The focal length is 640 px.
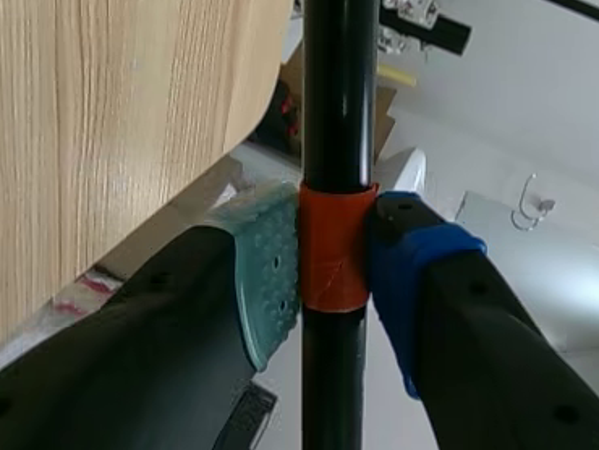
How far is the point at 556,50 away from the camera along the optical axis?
1736 millimetres

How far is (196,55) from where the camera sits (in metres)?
0.360

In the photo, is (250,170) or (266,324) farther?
(250,170)

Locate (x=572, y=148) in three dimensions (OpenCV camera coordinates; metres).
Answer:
(0.969, -0.273, 2.140)

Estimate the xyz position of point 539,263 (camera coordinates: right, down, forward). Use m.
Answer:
(0.898, 0.145, 2.287)

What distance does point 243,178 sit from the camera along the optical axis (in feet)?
7.083

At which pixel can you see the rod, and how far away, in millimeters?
(344,4), 96 millimeters

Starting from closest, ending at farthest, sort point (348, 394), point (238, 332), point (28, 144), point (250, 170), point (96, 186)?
point (238, 332)
point (348, 394)
point (28, 144)
point (96, 186)
point (250, 170)

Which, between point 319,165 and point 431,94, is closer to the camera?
point 319,165

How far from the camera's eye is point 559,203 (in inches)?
91.04

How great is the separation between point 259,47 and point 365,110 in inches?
13.83

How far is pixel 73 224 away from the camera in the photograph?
12.64 inches

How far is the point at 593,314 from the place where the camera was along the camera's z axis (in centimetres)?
221.7

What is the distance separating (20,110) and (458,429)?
0.735ft

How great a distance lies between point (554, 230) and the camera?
2296 millimetres

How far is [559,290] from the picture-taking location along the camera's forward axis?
7.404 feet

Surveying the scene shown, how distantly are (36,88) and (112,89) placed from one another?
0.051m

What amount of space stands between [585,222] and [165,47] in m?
2.265
